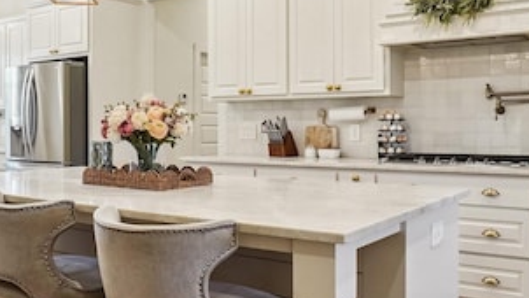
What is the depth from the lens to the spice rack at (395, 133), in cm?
437.1
